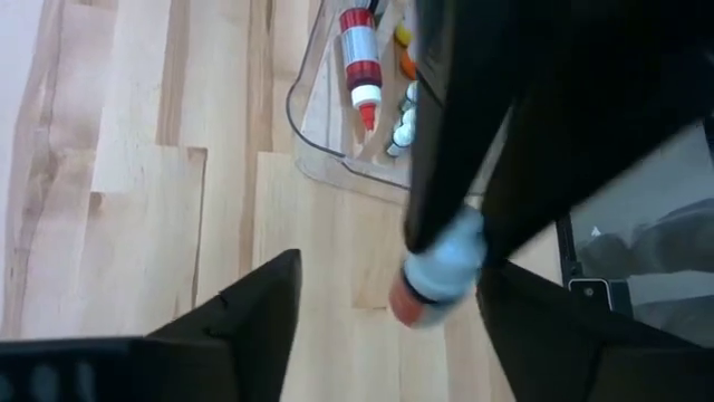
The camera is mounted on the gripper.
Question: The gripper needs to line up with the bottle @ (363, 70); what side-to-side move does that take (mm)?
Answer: left: 8 mm

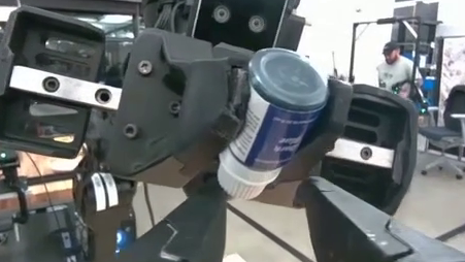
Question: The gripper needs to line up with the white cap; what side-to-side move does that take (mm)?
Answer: left: 10 mm

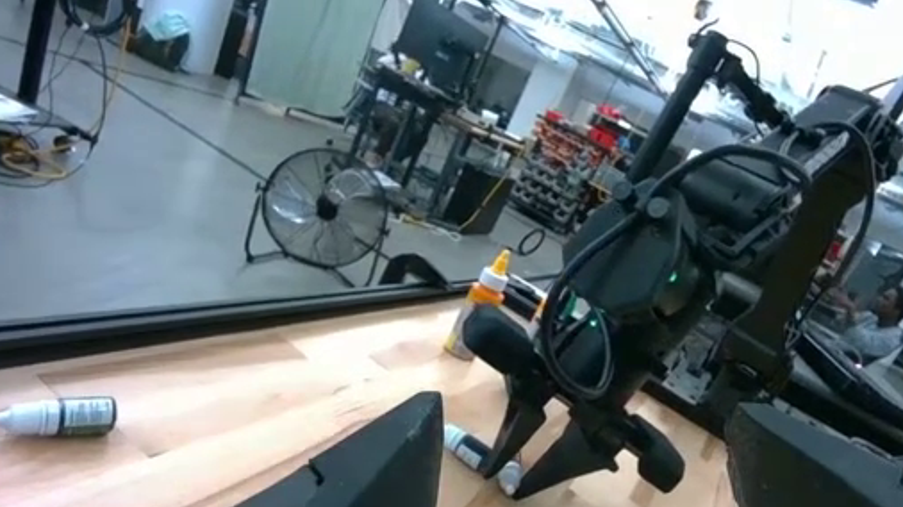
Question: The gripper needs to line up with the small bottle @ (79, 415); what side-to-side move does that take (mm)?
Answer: left: 253 mm

